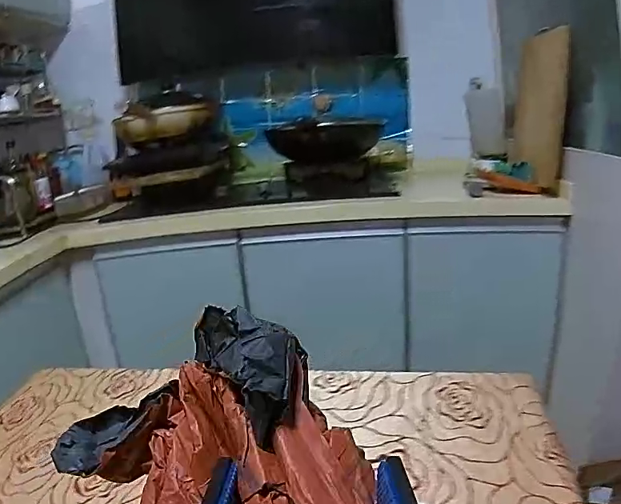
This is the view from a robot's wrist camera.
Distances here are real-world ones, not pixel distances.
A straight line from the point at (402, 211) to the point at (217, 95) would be 81 cm long.
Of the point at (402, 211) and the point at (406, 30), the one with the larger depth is the point at (406, 30).
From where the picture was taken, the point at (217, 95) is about 153 cm away.
